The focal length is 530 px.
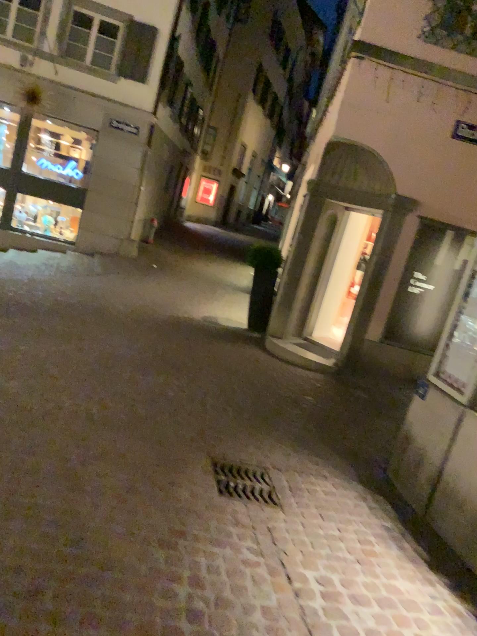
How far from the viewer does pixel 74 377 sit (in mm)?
4254

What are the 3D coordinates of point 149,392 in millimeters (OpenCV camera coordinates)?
(-728, 669, 4344)

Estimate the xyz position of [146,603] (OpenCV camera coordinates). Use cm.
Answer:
(-33, 105, 190)

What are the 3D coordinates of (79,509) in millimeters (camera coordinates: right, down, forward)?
(-717, 898, 2396)

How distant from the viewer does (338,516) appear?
305 cm

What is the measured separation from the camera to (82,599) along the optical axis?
1.84 meters

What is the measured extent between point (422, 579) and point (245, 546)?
0.90 meters

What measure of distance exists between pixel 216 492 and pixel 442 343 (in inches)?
72.9

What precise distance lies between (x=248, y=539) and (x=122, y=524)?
0.62 meters

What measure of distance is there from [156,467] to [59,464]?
1.82 feet

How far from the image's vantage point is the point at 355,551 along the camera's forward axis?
106 inches

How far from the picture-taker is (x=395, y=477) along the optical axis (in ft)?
12.2

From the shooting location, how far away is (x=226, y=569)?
7.41ft

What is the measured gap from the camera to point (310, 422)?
4551 mm

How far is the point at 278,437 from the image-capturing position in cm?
409

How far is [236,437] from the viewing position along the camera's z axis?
12.8 feet
